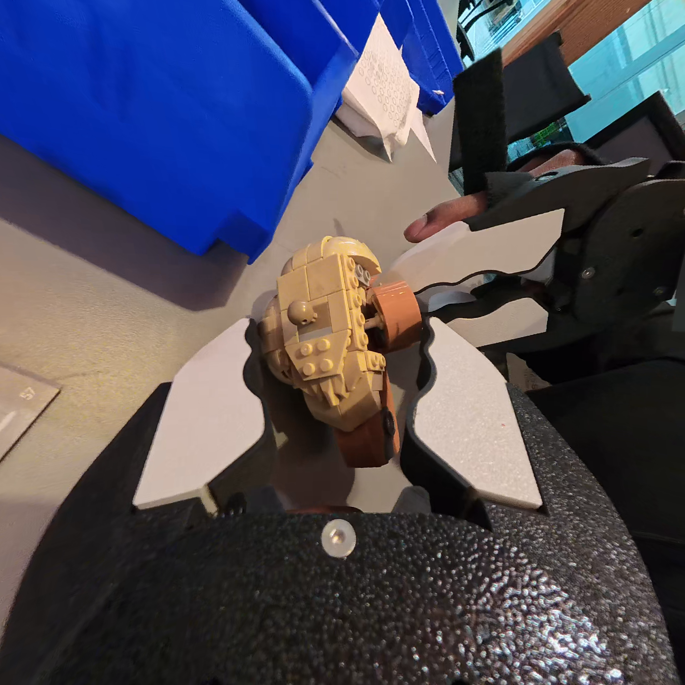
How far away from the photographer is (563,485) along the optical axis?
6.1 centimetres

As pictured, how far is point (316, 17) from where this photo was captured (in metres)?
0.196

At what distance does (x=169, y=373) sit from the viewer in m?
0.123

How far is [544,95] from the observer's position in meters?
0.636

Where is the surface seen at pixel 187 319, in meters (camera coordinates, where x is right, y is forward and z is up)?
(-0.072, 0.134, 0.011)

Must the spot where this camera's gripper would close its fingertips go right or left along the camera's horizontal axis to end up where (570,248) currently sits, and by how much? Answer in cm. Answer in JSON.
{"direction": "right", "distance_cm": 11.0}

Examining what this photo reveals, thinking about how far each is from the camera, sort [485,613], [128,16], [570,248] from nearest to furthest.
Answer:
[485,613]
[128,16]
[570,248]

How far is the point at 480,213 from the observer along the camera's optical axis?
134 millimetres

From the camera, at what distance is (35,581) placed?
0.154 feet

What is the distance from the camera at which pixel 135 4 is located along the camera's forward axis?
6.1 cm

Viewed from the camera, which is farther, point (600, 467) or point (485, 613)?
point (600, 467)

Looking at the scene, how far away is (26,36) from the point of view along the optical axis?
0.072 meters

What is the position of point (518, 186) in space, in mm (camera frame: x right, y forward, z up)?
(86, 140, 76)

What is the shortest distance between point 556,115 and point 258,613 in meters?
0.872

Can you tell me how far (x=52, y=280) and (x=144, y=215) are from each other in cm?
4.3

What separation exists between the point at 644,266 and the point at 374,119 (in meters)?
0.236

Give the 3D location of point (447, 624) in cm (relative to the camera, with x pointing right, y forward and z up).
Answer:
(1.5, 4.0, -4.0)

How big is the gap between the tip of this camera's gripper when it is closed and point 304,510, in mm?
98

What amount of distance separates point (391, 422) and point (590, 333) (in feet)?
0.432

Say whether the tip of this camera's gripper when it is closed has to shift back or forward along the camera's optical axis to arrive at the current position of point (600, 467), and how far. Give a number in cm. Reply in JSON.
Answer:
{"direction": "forward", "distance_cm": 9.2}

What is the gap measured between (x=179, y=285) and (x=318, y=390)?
0.274ft

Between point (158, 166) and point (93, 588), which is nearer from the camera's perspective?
point (93, 588)

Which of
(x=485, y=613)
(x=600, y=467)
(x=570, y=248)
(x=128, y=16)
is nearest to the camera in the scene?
(x=485, y=613)

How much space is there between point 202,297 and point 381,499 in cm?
15.7

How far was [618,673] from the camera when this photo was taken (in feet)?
0.123

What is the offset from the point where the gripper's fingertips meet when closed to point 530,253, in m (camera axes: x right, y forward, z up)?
(0.092, -0.004, 0.032)

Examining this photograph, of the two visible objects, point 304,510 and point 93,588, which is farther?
point 304,510
